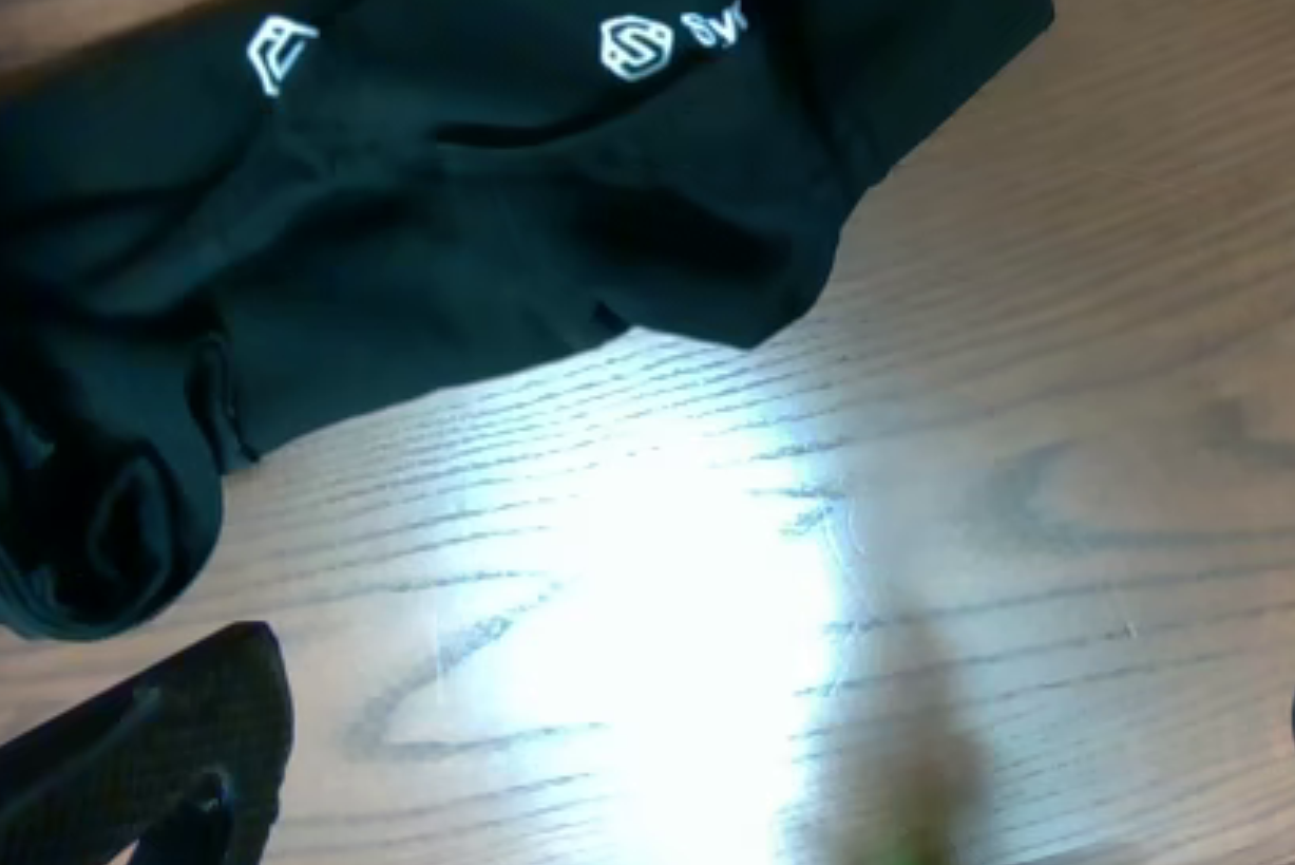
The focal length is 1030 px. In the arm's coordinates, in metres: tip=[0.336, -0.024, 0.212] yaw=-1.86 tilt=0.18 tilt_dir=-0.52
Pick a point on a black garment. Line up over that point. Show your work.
Black garment: pixel (182, 264)
Spot straight below the gripper: (756, 273)
Gap right in the image ≈ -0.157 m
Gap up in the image ≈ 0.004 m
Image right, in the arm's axes = (cos(yaw), sin(yaw)) = (cos(-1.86), sin(-1.86)) = (-0.285, -0.958)
Image up, in the arm's axes = (-sin(yaw), cos(yaw)) = (0.958, -0.285)
Move = gap right × image right + gap up × image up = -0.157 × (-0.285, -0.958) + 0.004 × (0.958, -0.285) = (0.049, 0.149) m
New position = tip + move = (0.336, -0.024) + (0.049, 0.149) = (0.385, 0.125) m
Length of the move = √(0.049² + 0.149²) = 0.157 m
Lined up already (within 0.02 m)? 0.157 ≥ 0.02, so no
